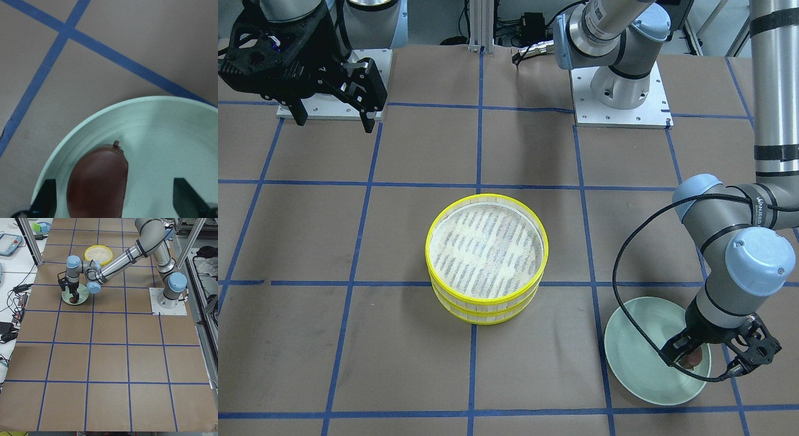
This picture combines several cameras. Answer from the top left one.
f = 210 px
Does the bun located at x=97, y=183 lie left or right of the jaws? Left
